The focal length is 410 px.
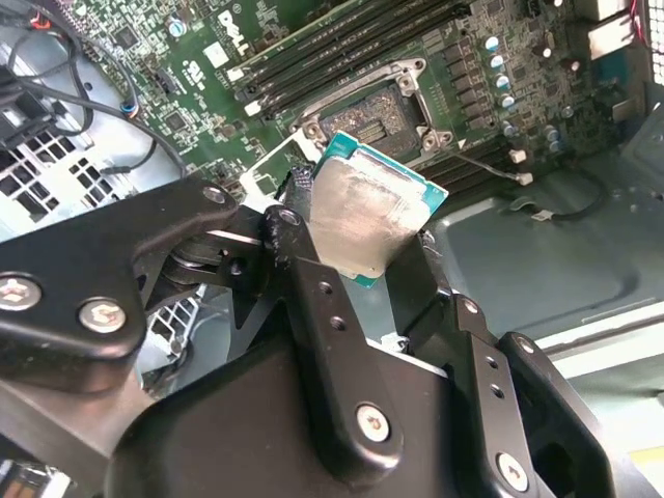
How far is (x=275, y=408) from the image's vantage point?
64mm

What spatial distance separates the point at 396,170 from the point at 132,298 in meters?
0.097

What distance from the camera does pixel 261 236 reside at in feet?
0.364

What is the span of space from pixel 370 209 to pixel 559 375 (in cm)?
7.4

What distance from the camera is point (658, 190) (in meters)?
0.227

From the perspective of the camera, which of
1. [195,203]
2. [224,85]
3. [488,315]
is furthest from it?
[224,85]

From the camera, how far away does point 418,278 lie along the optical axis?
0.136m

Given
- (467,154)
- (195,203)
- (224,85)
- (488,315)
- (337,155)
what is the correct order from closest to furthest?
(195,203), (337,155), (488,315), (224,85), (467,154)

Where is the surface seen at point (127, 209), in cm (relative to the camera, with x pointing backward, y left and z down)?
(-8.4, 4.1, -0.8)

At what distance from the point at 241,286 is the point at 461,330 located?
0.191ft

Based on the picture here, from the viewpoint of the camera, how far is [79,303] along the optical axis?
60mm

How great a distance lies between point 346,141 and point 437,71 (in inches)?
6.80

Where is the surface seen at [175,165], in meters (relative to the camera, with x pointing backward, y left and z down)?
(-0.327, 0.123, -0.065)

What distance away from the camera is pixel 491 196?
0.325 m

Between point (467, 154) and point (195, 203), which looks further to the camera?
point (467, 154)

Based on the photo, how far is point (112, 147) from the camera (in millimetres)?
321

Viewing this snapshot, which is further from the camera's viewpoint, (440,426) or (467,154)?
(467,154)

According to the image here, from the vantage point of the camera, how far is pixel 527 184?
1.043 feet

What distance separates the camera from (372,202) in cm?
13.9

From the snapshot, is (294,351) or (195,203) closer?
(294,351)

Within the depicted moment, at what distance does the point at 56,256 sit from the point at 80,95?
0.866 ft

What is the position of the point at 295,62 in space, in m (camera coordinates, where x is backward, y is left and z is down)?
(-0.266, 0.023, -0.120)
